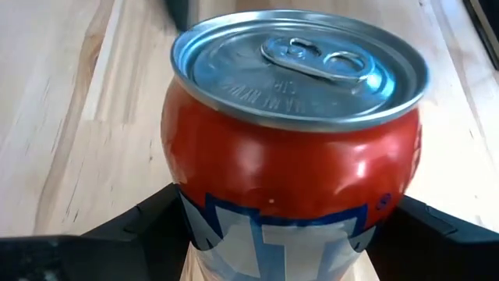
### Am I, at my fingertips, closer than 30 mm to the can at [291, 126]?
No.

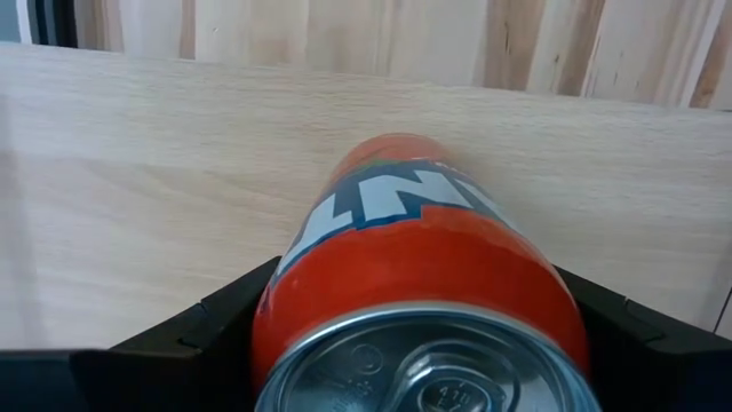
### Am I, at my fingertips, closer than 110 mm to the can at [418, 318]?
Yes.

